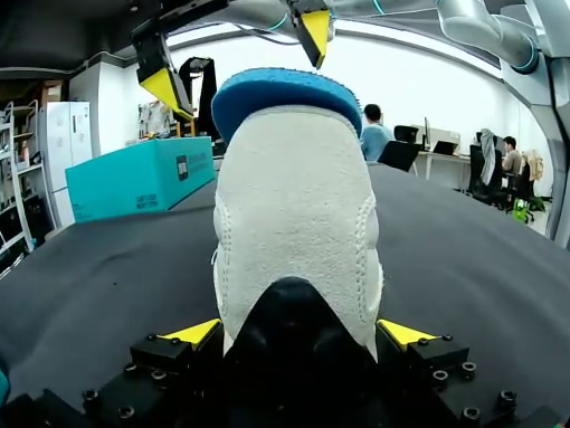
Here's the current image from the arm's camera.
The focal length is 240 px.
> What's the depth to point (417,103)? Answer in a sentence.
It's 9.5 ft away.
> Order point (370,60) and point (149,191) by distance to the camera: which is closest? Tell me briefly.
Going with point (149,191).
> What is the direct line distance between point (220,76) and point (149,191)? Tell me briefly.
Approximately 10.3 ft.
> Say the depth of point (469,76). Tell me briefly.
8.6 ft from the camera.
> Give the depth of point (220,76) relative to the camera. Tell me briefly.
Maybe 9.2 ft.
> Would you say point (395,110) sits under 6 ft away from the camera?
no
